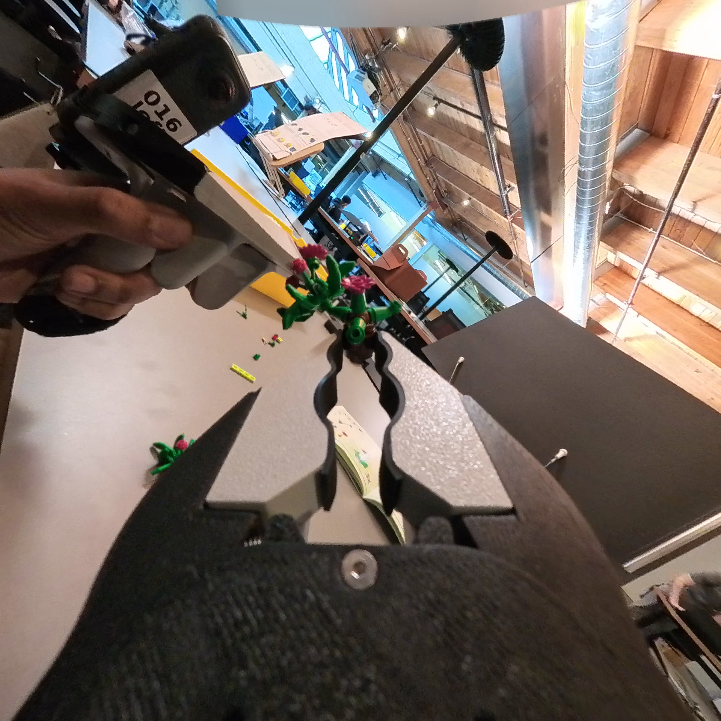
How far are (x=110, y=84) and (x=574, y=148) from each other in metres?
4.060

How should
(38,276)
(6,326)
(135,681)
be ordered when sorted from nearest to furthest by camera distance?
(135,681) < (38,276) < (6,326)

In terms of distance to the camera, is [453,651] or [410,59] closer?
[453,651]

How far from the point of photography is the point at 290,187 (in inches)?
160.83

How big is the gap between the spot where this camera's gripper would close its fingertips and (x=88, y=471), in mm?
188

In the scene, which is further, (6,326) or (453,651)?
(6,326)

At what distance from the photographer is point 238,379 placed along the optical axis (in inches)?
14.06

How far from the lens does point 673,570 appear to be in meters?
3.451

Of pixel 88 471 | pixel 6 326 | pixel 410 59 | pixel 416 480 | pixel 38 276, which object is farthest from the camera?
pixel 410 59

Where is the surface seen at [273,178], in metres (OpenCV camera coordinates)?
(-0.406, -0.845, 1.406)

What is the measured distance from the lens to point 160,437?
234 mm

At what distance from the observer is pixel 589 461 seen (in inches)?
17.48

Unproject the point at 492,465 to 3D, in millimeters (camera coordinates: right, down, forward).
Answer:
(31, 25, 72)

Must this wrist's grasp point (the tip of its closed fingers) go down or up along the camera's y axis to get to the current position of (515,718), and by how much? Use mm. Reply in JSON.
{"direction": "down", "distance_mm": 58}

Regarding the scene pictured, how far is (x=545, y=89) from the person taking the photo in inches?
96.93

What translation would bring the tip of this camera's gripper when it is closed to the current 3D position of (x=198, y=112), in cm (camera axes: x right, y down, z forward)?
(-10.7, -14.9, 4.7)

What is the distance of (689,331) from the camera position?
4.223 meters

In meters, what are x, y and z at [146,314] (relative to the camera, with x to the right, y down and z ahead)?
(-0.224, -0.049, 0.317)

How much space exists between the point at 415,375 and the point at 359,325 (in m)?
0.042

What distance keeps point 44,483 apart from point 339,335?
0.612 feet

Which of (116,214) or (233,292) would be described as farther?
(233,292)

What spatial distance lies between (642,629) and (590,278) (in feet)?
13.137

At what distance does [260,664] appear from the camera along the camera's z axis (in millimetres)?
40

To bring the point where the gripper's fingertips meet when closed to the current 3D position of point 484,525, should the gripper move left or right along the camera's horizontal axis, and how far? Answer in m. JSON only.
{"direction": "right", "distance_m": 0.025}

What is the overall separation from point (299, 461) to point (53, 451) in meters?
0.200

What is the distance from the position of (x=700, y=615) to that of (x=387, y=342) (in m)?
4.692

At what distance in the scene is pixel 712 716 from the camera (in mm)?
3524
